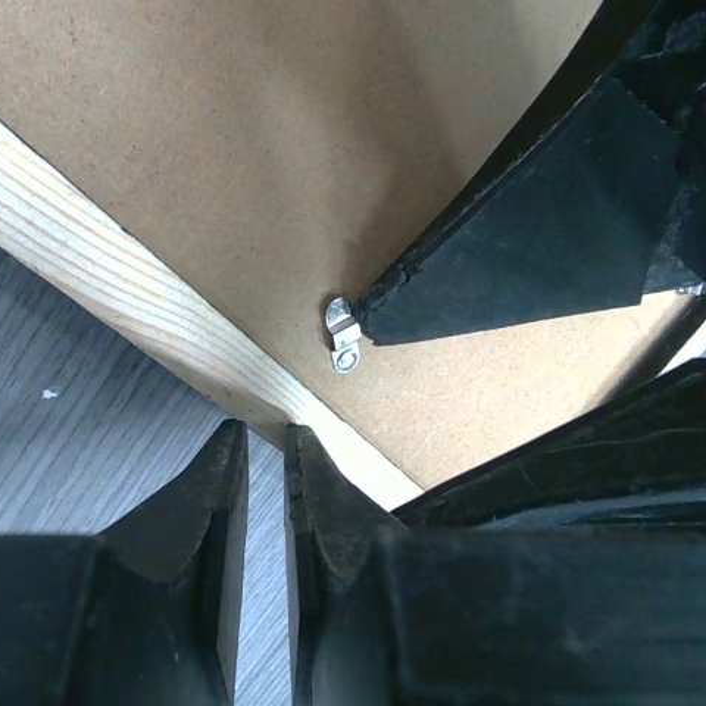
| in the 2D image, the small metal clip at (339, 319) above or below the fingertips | Above |
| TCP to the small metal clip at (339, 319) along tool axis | 2.3 centimetres |
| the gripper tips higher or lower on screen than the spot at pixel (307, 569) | Higher |
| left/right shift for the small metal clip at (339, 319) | Right: 1.9 centimetres |
